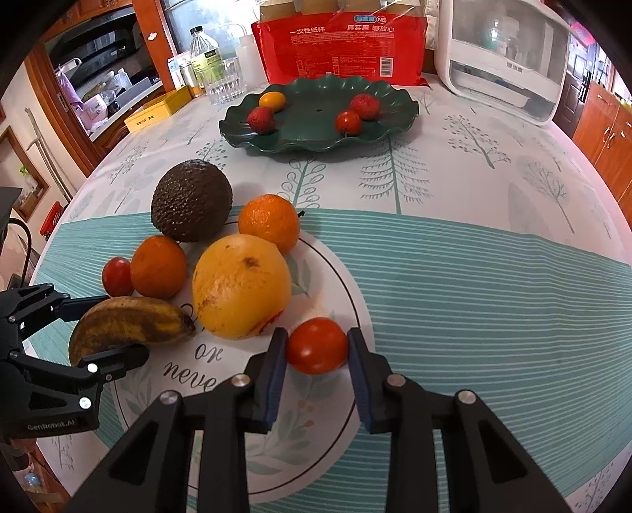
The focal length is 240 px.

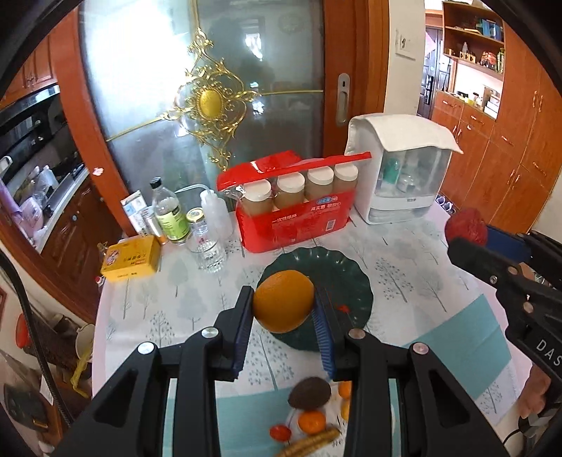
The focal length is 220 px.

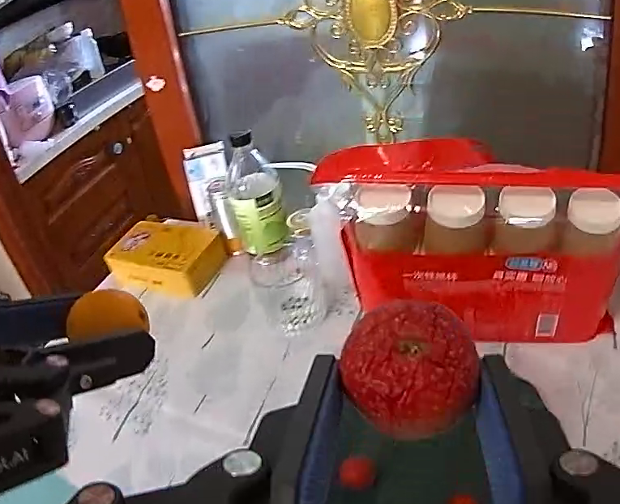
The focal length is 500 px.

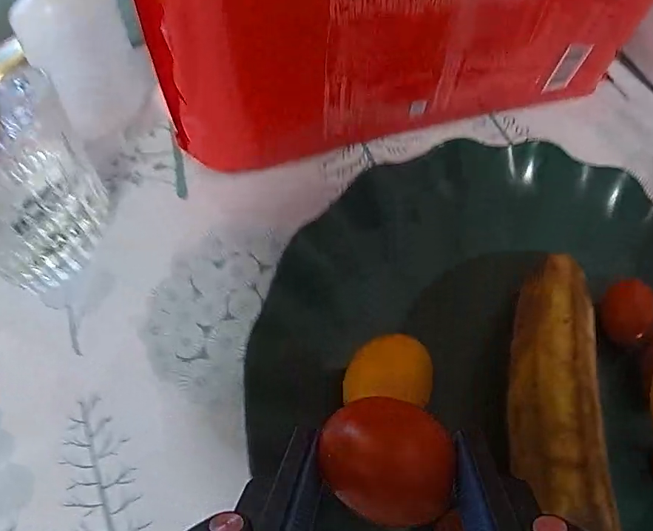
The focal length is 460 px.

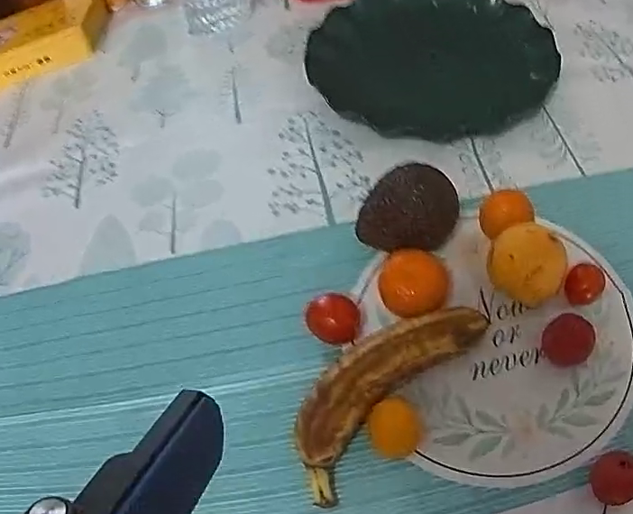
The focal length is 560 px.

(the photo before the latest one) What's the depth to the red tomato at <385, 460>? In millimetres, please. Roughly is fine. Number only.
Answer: 97
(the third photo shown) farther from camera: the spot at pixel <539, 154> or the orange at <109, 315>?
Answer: spot at pixel <539, 154>
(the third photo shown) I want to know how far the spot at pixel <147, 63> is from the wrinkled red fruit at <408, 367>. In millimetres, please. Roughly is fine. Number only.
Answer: 745
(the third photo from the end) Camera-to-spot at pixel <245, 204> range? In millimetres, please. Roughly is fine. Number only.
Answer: 668
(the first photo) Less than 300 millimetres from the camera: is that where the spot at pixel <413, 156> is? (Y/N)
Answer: Y
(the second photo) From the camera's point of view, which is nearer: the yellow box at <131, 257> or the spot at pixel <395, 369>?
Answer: spot at pixel <395, 369>
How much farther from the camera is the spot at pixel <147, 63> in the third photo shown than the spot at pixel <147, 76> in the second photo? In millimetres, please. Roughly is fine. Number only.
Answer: 390
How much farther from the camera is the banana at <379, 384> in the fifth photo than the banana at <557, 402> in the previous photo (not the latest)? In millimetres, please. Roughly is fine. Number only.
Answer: 196
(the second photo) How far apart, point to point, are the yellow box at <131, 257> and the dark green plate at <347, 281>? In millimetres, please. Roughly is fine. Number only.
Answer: 548
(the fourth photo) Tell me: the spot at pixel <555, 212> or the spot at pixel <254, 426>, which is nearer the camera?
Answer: spot at pixel <254, 426>
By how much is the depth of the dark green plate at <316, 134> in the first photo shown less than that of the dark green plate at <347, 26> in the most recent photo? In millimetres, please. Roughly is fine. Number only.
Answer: 307
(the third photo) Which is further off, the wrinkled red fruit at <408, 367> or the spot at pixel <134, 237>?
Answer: spot at pixel <134, 237>
